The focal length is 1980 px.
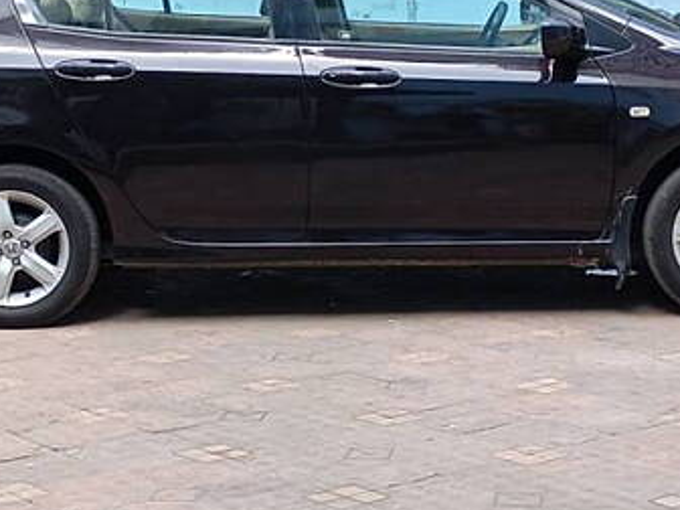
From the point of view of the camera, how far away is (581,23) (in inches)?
307

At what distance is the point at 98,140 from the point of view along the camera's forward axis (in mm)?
7806

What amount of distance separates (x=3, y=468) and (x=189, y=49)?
7.66 feet

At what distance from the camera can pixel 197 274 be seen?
931 cm

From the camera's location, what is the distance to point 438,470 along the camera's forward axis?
5899 mm

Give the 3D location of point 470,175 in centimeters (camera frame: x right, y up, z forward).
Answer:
(51, 31, 778)

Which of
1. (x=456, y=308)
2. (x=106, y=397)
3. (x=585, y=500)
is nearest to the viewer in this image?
(x=585, y=500)

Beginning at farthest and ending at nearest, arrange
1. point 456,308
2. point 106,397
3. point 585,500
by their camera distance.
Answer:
point 456,308 → point 106,397 → point 585,500

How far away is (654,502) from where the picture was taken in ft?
18.2

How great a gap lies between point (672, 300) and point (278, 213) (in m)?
1.63

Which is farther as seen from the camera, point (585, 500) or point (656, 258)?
point (656, 258)

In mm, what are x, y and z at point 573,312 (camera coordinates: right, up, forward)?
(966, -238, 8177)

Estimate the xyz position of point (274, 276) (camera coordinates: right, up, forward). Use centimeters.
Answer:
(-30, -10, 916)

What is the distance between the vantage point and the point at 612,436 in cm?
625

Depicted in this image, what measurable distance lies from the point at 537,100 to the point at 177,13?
1486mm

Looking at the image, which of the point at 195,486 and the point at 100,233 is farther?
the point at 100,233

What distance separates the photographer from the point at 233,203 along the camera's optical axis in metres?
7.86

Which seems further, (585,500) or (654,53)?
(654,53)

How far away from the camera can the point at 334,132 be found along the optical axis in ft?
25.5

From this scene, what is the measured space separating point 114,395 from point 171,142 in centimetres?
127

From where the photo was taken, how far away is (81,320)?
8.24 meters

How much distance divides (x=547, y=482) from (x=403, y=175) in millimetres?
2272

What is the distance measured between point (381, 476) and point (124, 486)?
29.6 inches
